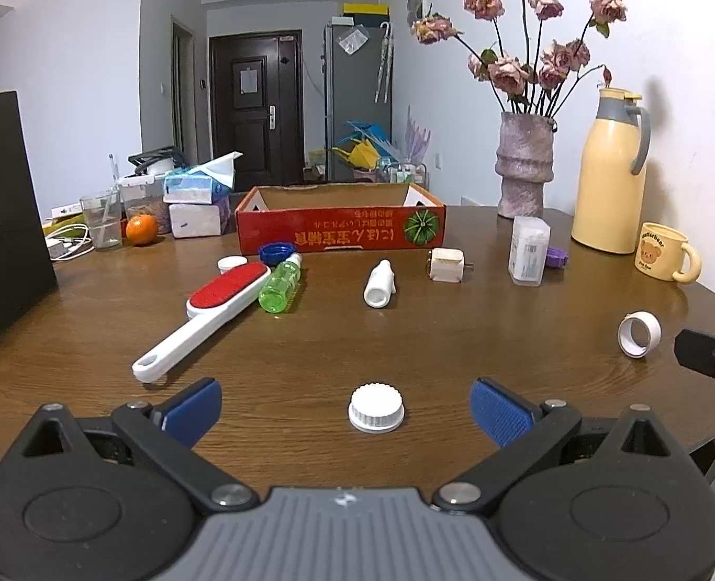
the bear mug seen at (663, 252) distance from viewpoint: 20.1 inches
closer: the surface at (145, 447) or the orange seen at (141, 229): The surface at (145, 447)
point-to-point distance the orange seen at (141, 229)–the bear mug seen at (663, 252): 36.7 inches
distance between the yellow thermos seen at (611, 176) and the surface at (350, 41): 116.3 inches
